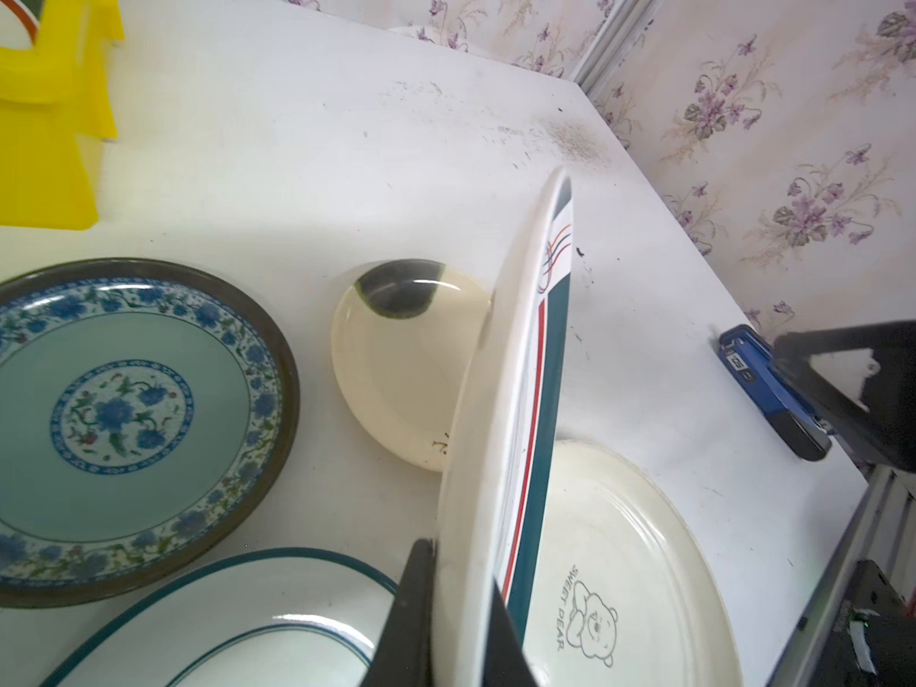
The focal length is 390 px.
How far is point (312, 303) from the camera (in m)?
0.262
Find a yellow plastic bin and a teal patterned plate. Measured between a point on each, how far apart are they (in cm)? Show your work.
Yellow plastic bin: at (10, 121), depth ≈ 16.1 cm
Teal patterned plate: at (102, 391), depth ≈ 18.7 cm
Offset across the image ≈ 11.0 cm
Depth offset = 18.7 - 16.1 = 2.6 cm
Total distance = √(offset across the image² + depth offset²) = √(11.0² + 2.6²) = 11.3 cm
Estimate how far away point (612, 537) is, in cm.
28.1
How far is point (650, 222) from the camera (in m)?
0.557
